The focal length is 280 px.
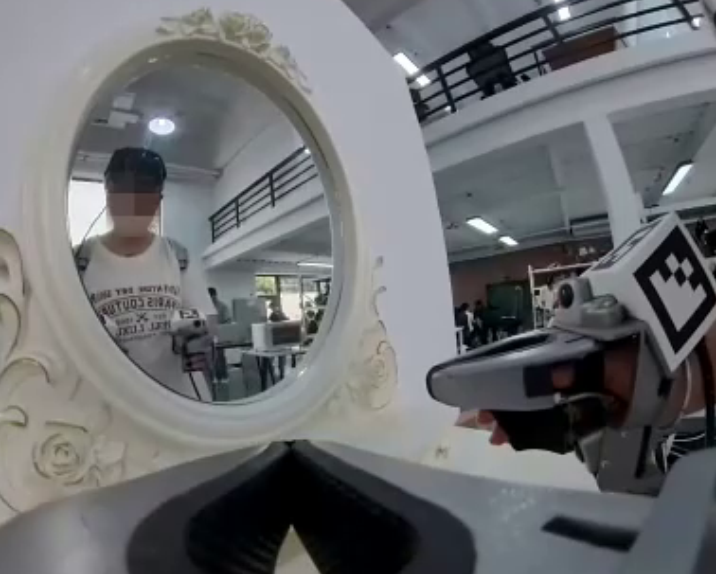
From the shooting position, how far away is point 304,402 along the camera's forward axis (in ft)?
1.342

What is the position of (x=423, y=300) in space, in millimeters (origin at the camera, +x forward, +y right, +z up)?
(810, 181, -36)

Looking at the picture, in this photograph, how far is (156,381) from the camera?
0.262 m

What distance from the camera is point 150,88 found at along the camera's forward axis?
0.995 ft

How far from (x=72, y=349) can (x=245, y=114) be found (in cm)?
46.0

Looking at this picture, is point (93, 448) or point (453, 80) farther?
point (453, 80)

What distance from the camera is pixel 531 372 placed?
16.0cm

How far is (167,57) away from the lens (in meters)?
0.315

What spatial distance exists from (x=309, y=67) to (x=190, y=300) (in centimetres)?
56.4

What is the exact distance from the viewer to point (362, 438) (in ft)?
1.684

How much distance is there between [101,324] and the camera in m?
0.218

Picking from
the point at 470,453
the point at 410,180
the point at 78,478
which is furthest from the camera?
the point at 410,180

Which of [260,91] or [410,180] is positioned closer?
[260,91]

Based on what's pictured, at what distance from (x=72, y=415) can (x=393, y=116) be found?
1058 mm

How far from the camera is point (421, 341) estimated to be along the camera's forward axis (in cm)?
76.0

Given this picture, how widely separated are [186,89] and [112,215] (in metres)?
0.253

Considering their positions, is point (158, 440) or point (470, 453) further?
point (470, 453)

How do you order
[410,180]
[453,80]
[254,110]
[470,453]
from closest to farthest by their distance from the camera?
1. [254,110]
2. [470,453]
3. [410,180]
4. [453,80]

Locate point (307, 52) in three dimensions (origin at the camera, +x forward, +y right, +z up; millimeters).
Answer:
(557, -85, 542)

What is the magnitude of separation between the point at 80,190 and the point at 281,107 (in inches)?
16.25

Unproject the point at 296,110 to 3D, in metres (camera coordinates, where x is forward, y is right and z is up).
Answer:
(0.519, -0.107, 0.355)

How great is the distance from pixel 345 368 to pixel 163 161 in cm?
43.5

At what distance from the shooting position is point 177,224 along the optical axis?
0.328m
